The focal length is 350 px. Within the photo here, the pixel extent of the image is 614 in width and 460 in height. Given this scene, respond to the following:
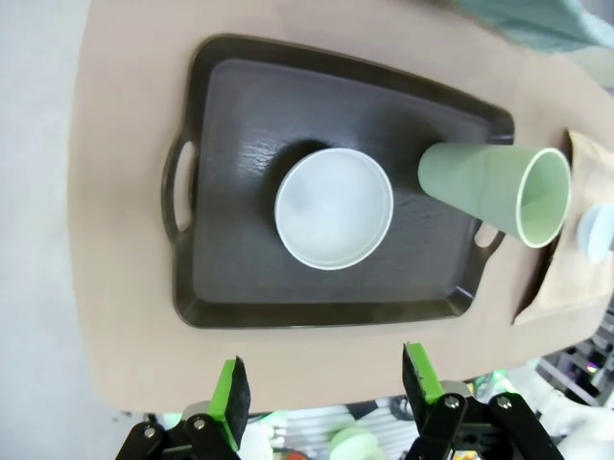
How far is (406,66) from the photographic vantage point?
1.182ft

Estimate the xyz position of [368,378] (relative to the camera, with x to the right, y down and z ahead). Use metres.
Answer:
(0.110, 0.229, 0.528)

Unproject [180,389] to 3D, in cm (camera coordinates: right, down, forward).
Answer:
(-15.5, 19.6, 40.1)

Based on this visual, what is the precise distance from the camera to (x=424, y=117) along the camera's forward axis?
38.6 cm

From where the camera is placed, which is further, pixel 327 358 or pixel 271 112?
pixel 327 358

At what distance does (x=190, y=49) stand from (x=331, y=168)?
184 millimetres

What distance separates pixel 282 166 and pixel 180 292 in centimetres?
16.9

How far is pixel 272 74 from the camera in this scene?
0.310m

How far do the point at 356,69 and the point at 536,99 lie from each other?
37.5cm

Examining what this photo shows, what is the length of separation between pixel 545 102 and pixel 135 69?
0.626m

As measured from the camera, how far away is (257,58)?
29.7 centimetres

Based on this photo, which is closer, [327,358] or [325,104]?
[325,104]

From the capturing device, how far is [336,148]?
360 millimetres

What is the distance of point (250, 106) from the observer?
1.033 feet

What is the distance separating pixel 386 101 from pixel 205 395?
428 mm

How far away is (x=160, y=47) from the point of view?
10.43 inches

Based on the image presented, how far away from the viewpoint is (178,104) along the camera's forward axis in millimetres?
291

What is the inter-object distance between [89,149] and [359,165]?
0.270 metres

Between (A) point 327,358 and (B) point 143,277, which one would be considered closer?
(B) point 143,277

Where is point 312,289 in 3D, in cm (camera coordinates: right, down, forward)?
(1.3, 6.3, 41.5)

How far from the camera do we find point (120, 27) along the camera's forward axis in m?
0.243
